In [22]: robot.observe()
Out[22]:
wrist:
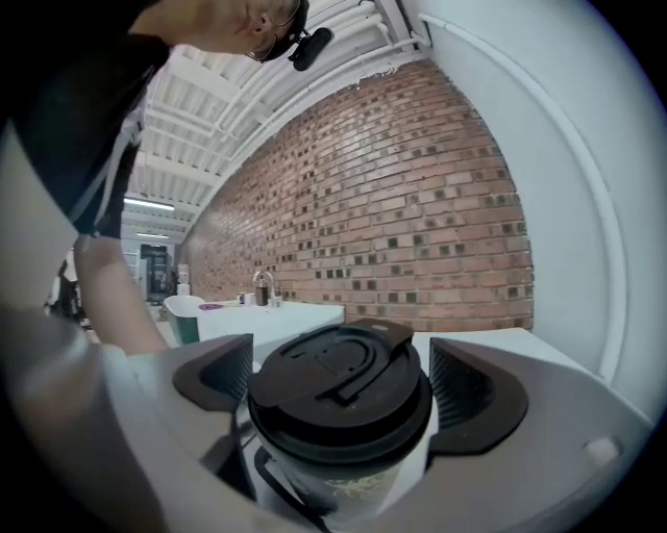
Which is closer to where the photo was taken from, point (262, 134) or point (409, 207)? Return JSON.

{"answer": "point (409, 207)"}

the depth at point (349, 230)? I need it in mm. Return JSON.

{"answer_mm": 786}

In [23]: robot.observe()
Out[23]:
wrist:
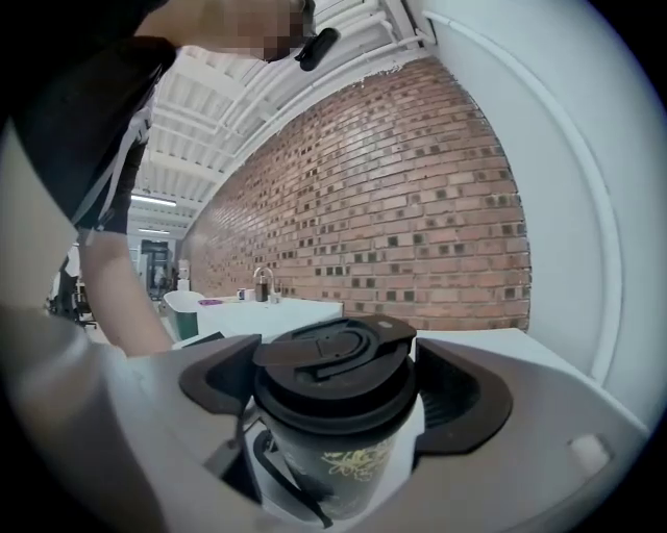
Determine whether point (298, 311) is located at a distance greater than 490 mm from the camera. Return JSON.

{"answer": true}

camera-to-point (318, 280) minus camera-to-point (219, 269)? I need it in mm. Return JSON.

{"answer_mm": -918}

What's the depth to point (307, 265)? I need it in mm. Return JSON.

{"answer_mm": 935}

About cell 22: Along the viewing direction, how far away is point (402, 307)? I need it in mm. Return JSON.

{"answer_mm": 632}

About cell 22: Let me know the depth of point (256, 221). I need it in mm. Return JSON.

{"answer_mm": 1282}

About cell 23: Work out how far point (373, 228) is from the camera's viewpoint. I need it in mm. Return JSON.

{"answer_mm": 726}

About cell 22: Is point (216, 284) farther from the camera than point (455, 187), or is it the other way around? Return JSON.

{"answer": "point (216, 284)"}

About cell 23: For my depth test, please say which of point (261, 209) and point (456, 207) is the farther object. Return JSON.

{"answer": "point (261, 209)"}

